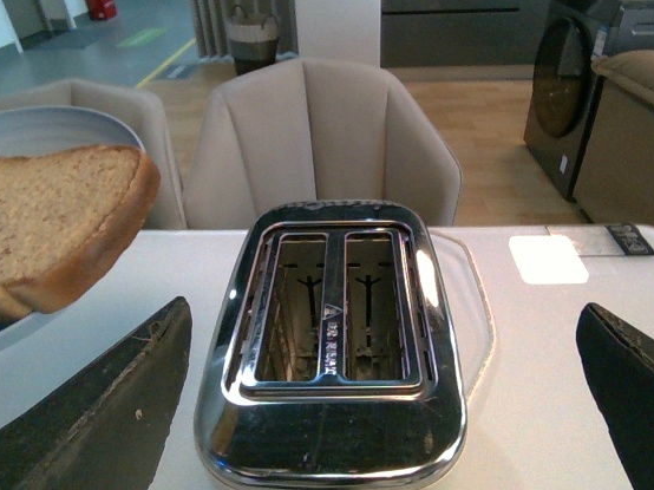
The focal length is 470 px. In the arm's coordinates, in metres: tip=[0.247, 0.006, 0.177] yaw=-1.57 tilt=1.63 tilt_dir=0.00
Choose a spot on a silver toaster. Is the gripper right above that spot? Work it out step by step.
Silver toaster: at (333, 386)
Where the gripper would land: below the image
Offset right in the image ≈ -0.019 m
Offset up in the image ≈ 0.111 m
Image right, in the arm's axes = (cos(yaw), sin(yaw)) = (cos(-1.57), sin(-1.57)) = (0.001, -1.000)
Image up, in the arm's axes = (-sin(yaw), cos(yaw)) = (1.000, 0.001)
Move = offset right × image right + offset up × image up = -0.019 × (0.001, -1.000) + 0.111 × (1.000, 0.001) = (0.111, 0.019) m
Goal = tip + move = (0.247, 0.006) + (0.111, 0.019) = (0.358, 0.025) m
Distance to move = √(0.111² + 0.019²) = 0.113 m
Lined up (within 0.02 m)? 0.113 ≥ 0.02, so no
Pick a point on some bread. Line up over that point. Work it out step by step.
Bread: at (52, 219)
Where the gripper would land: below the image
Offset right in the image ≈ -0.167 m
Offset up in the image ≈ 0.143 m
Image right, in the arm's axes = (cos(yaw), sin(yaw)) = (cos(-1.57), sin(-1.57)) = (0.001, -1.000)
Image up, in the arm's axes = (-sin(yaw), cos(yaw)) = (1.000, 0.001)
Move = offset right × image right + offset up × image up = -0.167 × (0.001, -1.000) + 0.143 × (1.000, 0.001) = (0.143, 0.167) m
Goal = tip + move = (0.247, 0.006) + (0.143, 0.167) = (0.390, 0.173) m
Distance to move = √(0.143² + 0.167²) = 0.220 m
Already lined up (within 0.02 m)? 0.220 ≥ 0.02, so no
